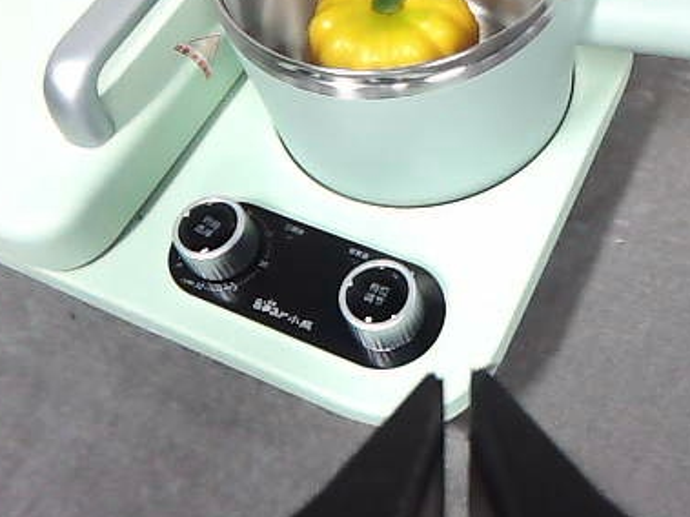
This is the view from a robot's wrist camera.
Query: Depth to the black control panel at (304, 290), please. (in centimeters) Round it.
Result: roughly 37 centimeters
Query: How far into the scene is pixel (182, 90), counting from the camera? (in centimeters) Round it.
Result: roughly 41 centimeters
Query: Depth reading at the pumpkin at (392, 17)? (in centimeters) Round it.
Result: roughly 37 centimeters
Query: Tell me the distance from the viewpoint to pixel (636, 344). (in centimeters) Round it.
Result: roughly 38 centimeters
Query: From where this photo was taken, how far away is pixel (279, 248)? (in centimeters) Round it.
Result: roughly 38 centimeters
